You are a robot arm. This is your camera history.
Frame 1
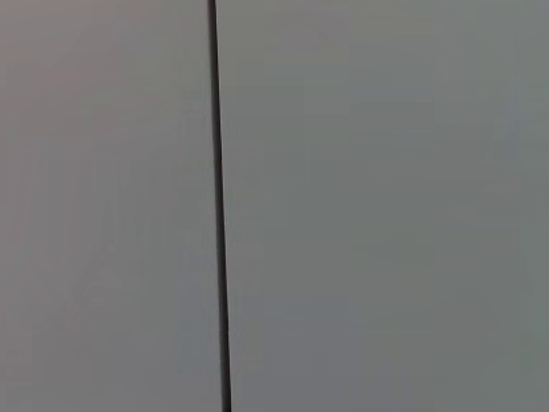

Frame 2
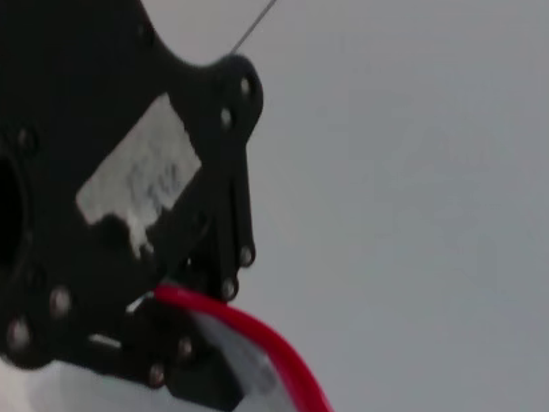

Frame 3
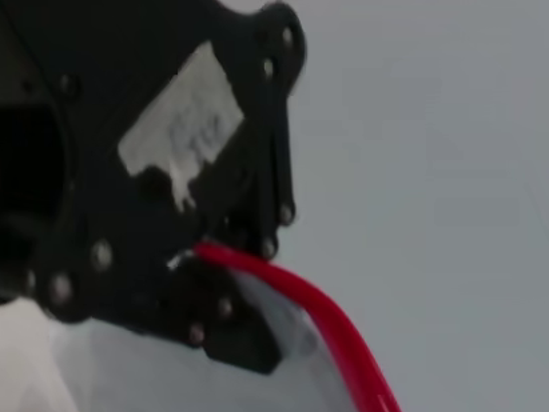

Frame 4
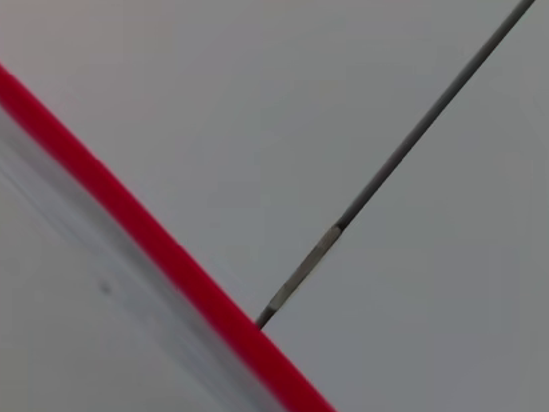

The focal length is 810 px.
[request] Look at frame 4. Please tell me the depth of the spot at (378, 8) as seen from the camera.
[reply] 28.6 centimetres.
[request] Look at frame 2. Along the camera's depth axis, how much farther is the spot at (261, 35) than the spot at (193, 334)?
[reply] 41.2 centimetres.
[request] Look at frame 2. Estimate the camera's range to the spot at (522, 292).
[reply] 43.6 centimetres.
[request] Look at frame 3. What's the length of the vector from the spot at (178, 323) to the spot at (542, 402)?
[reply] 27.7 centimetres.
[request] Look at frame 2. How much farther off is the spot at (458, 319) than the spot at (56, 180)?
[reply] 29.8 centimetres.
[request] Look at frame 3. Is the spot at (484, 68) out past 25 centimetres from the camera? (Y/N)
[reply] Y.
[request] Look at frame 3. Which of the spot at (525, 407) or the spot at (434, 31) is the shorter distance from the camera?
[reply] The spot at (525, 407).
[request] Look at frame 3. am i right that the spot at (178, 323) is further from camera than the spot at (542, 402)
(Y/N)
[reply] N.
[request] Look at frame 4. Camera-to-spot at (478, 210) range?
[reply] 27.7 centimetres.
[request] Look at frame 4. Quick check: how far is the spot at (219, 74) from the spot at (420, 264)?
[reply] 10.4 centimetres.
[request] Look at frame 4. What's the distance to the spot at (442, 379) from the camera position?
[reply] 28.4 centimetres.
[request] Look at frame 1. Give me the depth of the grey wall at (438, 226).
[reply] 33.8 centimetres.
